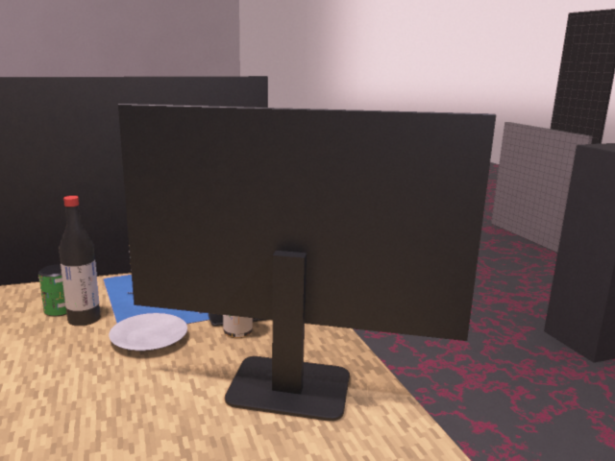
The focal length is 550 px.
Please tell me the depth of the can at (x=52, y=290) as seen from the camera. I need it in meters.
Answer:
1.27 m
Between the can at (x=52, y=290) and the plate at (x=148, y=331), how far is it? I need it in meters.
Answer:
0.26 m
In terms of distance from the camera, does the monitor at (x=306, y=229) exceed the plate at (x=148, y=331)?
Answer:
no
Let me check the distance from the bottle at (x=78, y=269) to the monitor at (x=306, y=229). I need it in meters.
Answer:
0.59 m
